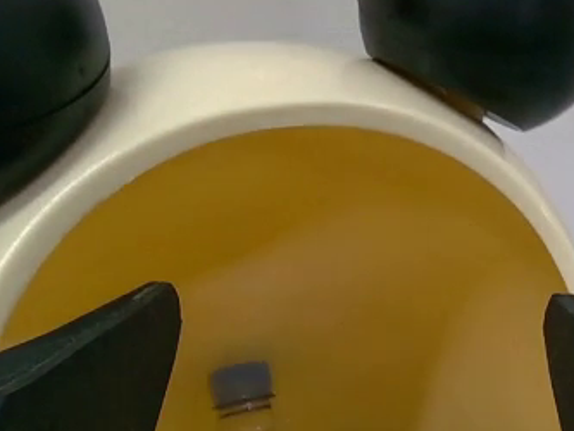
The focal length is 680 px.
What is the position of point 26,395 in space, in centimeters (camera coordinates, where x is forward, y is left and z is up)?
(9.4, 3.4, -2.4)

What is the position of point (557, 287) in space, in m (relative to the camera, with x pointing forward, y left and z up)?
(0.179, -0.075, -0.020)

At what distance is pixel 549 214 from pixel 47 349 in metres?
0.126

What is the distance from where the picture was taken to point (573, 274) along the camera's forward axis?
0.572 ft

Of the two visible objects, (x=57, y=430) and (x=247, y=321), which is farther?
(x=247, y=321)

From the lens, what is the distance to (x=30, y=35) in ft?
0.451

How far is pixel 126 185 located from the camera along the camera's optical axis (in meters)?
0.154

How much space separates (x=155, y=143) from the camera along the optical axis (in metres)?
0.152

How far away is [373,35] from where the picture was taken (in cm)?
18.5

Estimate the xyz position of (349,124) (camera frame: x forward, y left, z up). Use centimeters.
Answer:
(16.6, -1.5, 2.2)

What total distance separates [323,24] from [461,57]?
377mm

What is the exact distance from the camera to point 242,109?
0.158 m

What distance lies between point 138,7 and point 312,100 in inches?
12.51

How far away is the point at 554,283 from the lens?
0.180 metres

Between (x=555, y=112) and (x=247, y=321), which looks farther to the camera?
(x=247, y=321)

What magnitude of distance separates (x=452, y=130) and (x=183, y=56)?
0.231 feet

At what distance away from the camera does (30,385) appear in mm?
95

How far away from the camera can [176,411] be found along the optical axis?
32.1 cm

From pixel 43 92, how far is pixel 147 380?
0.060 m

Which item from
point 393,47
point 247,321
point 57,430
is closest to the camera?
point 57,430

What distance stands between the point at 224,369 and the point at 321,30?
29.6 centimetres

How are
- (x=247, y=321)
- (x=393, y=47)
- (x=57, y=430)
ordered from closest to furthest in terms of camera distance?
(x=57, y=430), (x=393, y=47), (x=247, y=321)
